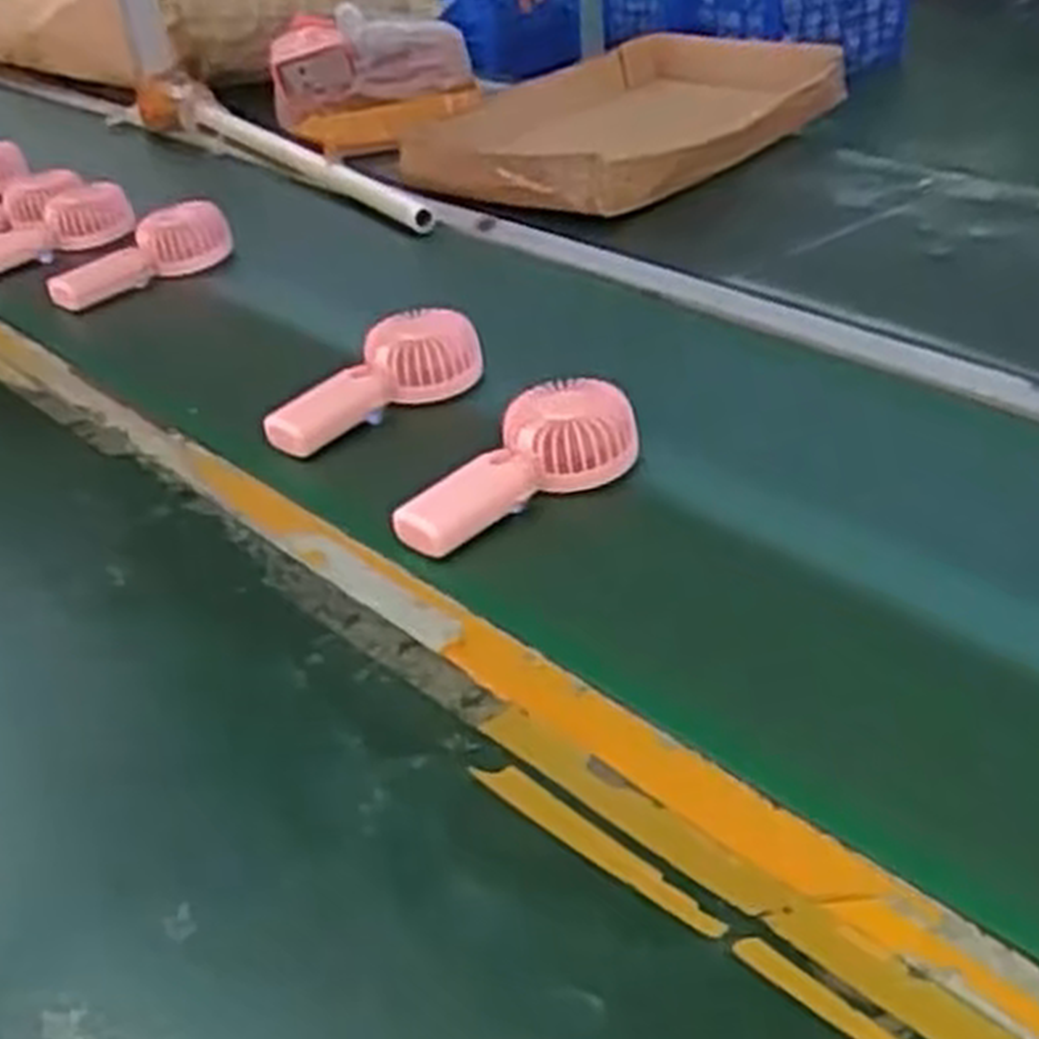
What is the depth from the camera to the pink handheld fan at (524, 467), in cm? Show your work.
Opposite edges: (391, 517), (634, 410)
Physical span across the line of sight ≈ 17.4 cm
Span in the image = √((634 − 391)² + (517 − 410)²) = 266 px
Focal length ≈ 1260 px
Depth = focal length × physical span / span in the image = 1260 × 17.4 / 266 = 82.4 cm
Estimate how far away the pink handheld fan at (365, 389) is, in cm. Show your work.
Opposite edges: (262, 424), (479, 336)
Physical span across the line of sight ≈ 17.5 cm
Span in the image = √((479 − 262)² + (424 − 336)²) = 234 px
Depth = focal length × physical span / span in the image = 1260 × 17.5 / 234 = 94.2 cm
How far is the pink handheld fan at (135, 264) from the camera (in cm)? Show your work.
Opposite edges: (46, 285), (229, 225)
Physical span across the line of sight ≈ 18.6 cm
Span in the image = √((229 − 46)² + (285 − 225)²) = 193 px
Depth = focal length × physical span / span in the image = 1260 × 18.6 / 193 = 121.4 cm
